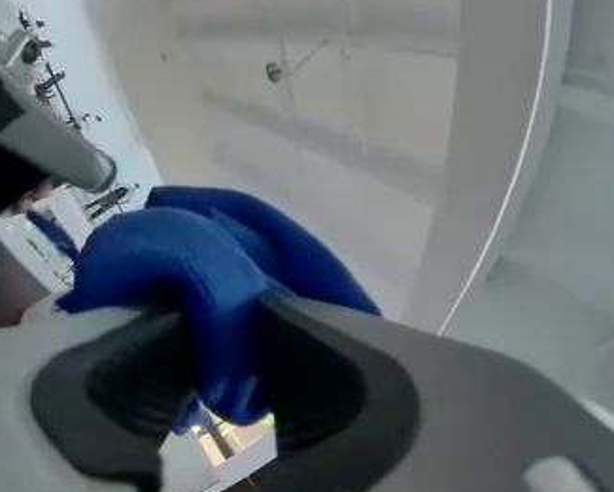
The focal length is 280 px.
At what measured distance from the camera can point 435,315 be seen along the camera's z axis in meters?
1.395

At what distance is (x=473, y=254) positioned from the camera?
1017 mm

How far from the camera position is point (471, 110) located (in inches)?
27.22

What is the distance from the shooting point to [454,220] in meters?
0.983
